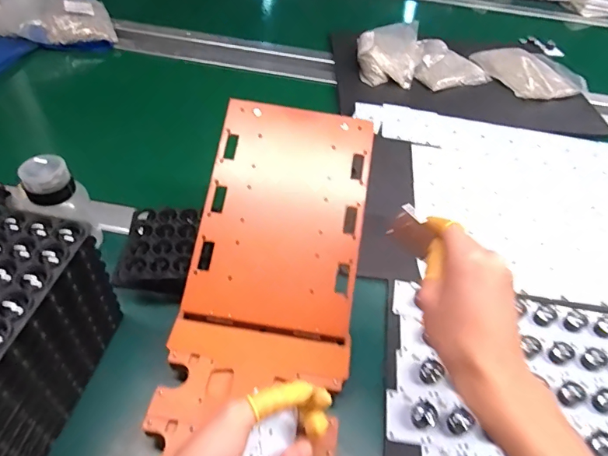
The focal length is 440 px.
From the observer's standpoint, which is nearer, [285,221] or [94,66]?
[285,221]

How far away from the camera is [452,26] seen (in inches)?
48.55

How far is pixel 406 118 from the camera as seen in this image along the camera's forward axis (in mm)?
740

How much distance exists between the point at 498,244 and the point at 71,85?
2.724ft

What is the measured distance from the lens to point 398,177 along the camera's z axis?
2.105 feet

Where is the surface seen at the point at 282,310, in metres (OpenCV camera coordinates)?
(-0.021, 0.080, 0.422)

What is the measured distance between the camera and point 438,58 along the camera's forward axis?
2.846 ft

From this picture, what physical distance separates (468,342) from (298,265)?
17.6cm

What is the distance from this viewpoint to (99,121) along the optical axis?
35.23 inches

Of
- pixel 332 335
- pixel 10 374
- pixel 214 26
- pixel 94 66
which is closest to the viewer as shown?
pixel 10 374

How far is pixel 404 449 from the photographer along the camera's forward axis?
0.39 meters

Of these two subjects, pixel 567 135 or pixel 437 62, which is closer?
pixel 567 135

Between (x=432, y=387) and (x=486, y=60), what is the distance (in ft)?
2.32

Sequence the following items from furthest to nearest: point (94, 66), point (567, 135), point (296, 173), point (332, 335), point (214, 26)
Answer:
point (214, 26) > point (94, 66) > point (567, 135) > point (296, 173) > point (332, 335)

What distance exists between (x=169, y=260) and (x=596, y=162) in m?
0.67

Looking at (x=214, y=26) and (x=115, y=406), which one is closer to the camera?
(x=115, y=406)

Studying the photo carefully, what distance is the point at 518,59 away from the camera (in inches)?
33.85

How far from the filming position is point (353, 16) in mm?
1218

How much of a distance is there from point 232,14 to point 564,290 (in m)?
1.07

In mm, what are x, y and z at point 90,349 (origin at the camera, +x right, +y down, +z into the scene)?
(-197, 112, 405)

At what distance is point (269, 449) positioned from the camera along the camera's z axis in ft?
1.06

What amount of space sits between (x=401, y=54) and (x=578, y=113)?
1.091 ft

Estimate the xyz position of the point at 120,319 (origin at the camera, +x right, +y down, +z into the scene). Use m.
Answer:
(-0.190, 0.095, 0.456)
